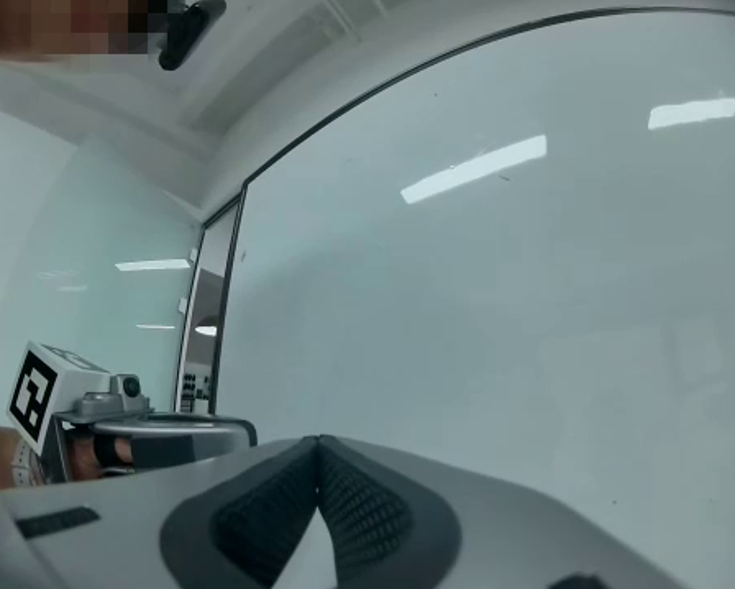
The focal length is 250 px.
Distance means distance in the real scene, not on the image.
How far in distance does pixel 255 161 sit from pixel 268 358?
1368mm

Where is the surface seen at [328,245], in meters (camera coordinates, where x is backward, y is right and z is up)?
(-0.291, -0.045, 0.059)

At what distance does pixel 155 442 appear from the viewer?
0.10m

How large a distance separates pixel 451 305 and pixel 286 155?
0.42 meters

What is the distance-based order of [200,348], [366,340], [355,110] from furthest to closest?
[200,348] → [355,110] → [366,340]

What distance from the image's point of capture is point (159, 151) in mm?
1378

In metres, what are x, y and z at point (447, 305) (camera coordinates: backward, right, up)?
(-0.204, 0.065, -0.009)

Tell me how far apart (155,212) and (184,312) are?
61.8cm

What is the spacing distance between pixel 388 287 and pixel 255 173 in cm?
44.0

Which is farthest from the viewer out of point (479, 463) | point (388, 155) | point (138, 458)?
point (388, 155)

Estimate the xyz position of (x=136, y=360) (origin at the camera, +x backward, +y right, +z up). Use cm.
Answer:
(-86.4, -112.5, -31.4)

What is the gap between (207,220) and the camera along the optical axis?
1.40 meters

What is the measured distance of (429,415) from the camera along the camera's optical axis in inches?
7.16

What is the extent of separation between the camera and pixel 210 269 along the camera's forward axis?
1584mm

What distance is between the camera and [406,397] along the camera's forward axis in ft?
0.64

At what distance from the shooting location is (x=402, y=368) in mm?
205

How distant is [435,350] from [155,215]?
5.147ft

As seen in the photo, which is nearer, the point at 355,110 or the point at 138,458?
the point at 138,458

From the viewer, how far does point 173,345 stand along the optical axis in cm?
109.9

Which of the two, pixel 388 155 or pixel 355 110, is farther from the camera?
pixel 355 110

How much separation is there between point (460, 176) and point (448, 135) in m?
0.06

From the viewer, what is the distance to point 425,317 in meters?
0.21

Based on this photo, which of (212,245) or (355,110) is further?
(212,245)
